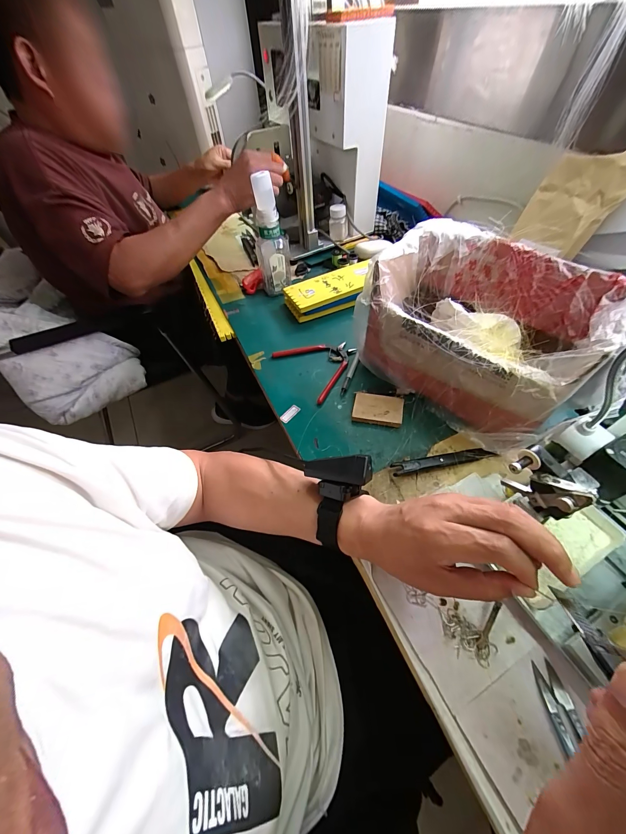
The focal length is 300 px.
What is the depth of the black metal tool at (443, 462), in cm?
40.5
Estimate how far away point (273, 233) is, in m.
0.564
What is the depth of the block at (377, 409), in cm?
45.9
